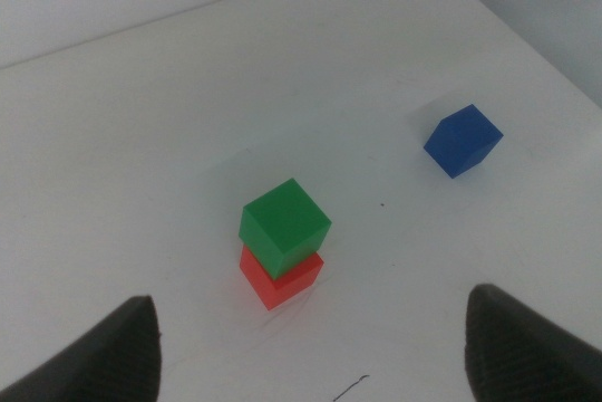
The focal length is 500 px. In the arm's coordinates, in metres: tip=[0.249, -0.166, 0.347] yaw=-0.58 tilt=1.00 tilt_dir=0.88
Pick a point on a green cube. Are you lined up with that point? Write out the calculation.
Green cube: pixel (285, 223)
Where the gripper would land, going straight down: below the image
Error right in the image ≈ 0.019 m
Error up in the image ≈ 0.161 m
Image right, in the arm's axes = (cos(yaw), sin(yaw)) = (cos(-0.58), sin(-0.58)) = (0.836, -0.548)
Image up, in the arm's axes = (-sin(yaw), cos(yaw)) = (0.548, 0.836)
Move = error right × image right + error up × image up = 0.019 × (0.836, -0.548) + 0.161 × (0.548, 0.836) = (0.104, 0.124) m
New position = tip + move = (0.249, -0.166) + (0.104, 0.124) = (0.353, -0.042) m
Length of the move = √(0.104² + 0.124²) = 0.162 m
Lined up (within 0.02 m)? 0.162 ≥ 0.02, so no
